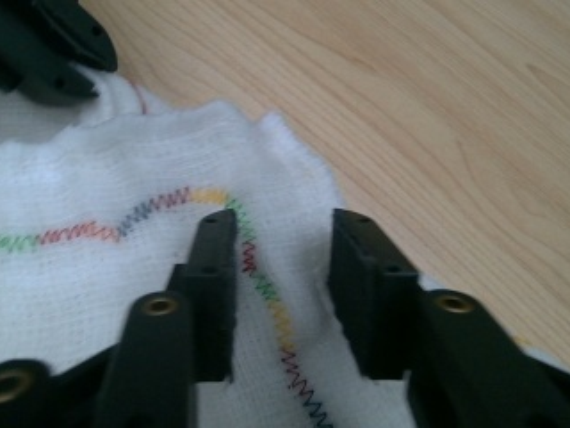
Find the real distance, not the image one, between the stitched cloth near column 54, row 302 and pixel column 387, row 154.
Answer: roughly 11.8 cm
closer one? pixel column 326, row 291 / pixel column 387, row 154
Answer: pixel column 326, row 291
Which is nearer to the camera, would you say: pixel column 166, row 175 or pixel column 435, row 214?
Answer: pixel column 166, row 175
